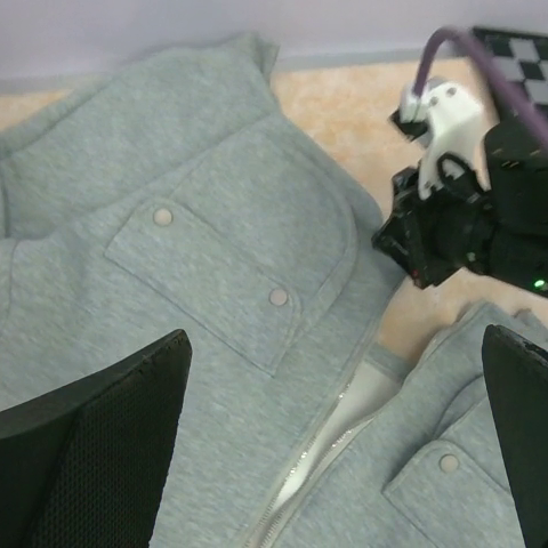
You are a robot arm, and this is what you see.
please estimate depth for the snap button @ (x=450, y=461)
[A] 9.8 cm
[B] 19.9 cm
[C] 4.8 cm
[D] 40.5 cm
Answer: [D]
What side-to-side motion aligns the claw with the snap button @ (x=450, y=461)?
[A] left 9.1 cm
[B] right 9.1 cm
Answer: [B]
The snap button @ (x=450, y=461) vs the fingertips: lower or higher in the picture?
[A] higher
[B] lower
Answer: [B]
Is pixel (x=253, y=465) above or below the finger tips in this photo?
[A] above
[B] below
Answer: [B]
